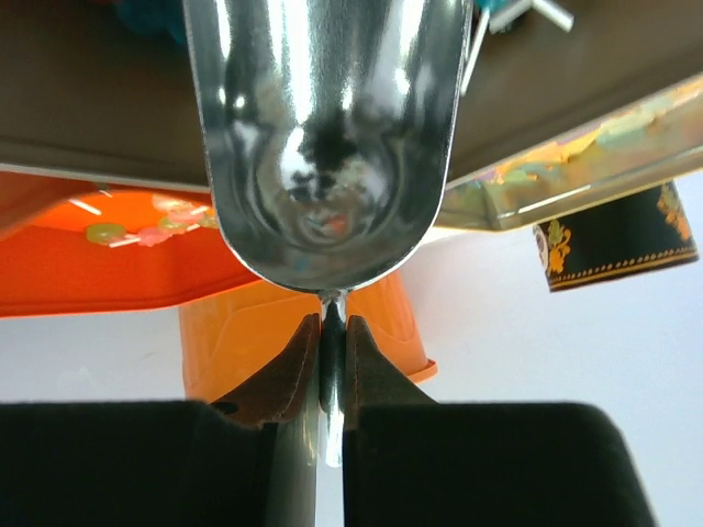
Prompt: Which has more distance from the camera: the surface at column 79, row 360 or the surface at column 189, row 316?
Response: The surface at column 79, row 360.

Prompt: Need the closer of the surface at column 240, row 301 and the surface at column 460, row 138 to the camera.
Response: The surface at column 460, row 138.

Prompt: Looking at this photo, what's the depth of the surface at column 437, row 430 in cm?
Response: Approximately 3 cm.

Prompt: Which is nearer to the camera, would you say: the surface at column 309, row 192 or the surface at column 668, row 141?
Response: The surface at column 309, row 192.

